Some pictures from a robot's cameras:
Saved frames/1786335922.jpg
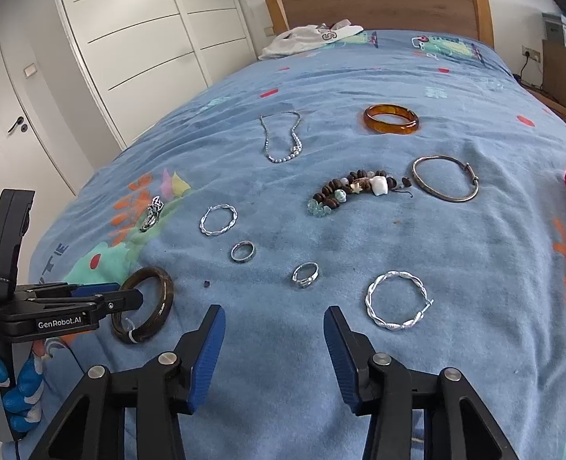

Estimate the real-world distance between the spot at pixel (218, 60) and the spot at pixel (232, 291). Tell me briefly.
About 1757 millimetres, straight-line.
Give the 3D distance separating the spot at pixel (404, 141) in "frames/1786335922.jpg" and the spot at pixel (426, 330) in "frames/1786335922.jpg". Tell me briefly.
Around 207 millimetres, point to point.
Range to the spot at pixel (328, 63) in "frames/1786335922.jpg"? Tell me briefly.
About 697 millimetres.
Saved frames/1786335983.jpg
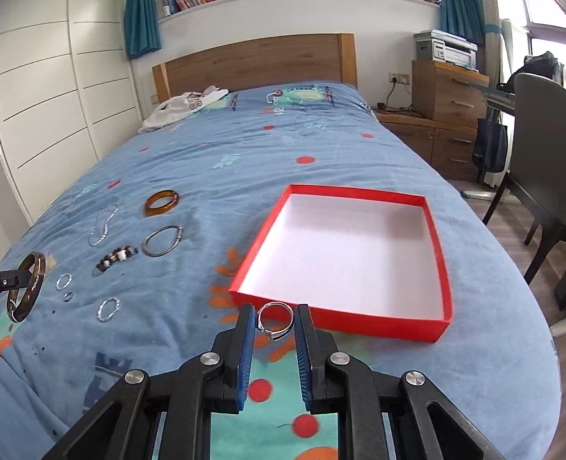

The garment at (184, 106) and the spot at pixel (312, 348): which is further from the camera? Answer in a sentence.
The farther one is the garment at (184, 106).
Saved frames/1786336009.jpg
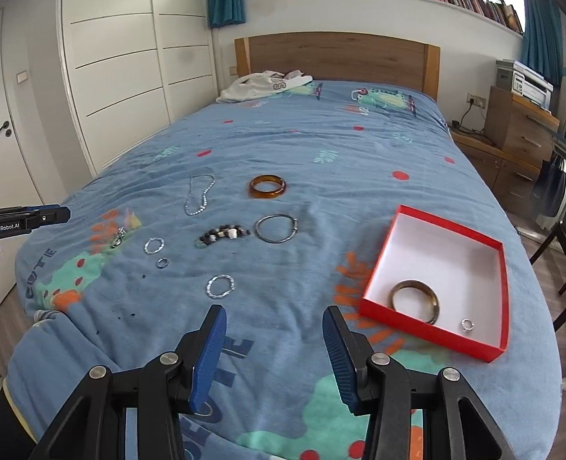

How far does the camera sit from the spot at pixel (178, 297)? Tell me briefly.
314 millimetres or so.
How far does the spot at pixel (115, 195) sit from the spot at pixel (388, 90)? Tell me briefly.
Approximately 1487 millimetres.
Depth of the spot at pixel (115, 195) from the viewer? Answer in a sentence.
The spot at pixel (115, 195) sits about 563 millimetres away.
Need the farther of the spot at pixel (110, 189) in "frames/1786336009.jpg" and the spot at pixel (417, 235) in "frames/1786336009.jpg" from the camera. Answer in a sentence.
That would be the spot at pixel (110, 189) in "frames/1786336009.jpg".
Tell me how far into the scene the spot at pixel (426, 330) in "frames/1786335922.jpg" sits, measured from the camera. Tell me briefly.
115 millimetres.
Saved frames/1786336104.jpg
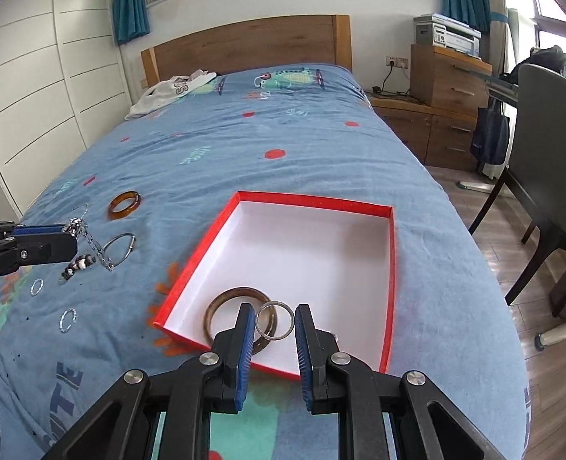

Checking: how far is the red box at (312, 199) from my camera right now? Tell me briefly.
Somewhere near 304 millimetres.
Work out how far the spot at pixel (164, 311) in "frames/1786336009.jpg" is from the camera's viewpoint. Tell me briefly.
Looks like 296 millimetres.
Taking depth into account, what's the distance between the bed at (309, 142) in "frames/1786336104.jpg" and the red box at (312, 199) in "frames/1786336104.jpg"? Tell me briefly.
Roughly 302 millimetres in a straight line.
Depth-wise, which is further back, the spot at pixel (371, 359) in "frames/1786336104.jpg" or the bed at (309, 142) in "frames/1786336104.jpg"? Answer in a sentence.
The bed at (309, 142) in "frames/1786336104.jpg" is the more distant one.
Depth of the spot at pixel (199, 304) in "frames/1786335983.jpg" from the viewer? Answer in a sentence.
The depth is 253 millimetres.
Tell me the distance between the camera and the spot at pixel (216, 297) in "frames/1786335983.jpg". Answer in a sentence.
The spot at pixel (216, 297) in "frames/1786335983.jpg" sits about 260 millimetres away.
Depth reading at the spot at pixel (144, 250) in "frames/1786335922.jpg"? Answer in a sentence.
The spot at pixel (144, 250) in "frames/1786335922.jpg" sits about 230 millimetres away.
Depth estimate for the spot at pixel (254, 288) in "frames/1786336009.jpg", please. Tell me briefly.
Depth: 318 millimetres.
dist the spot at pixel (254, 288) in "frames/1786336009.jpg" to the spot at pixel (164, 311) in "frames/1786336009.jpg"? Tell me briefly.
About 127 millimetres, straight-line.
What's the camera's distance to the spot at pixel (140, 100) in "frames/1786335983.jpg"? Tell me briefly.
Estimated at 1755 millimetres.
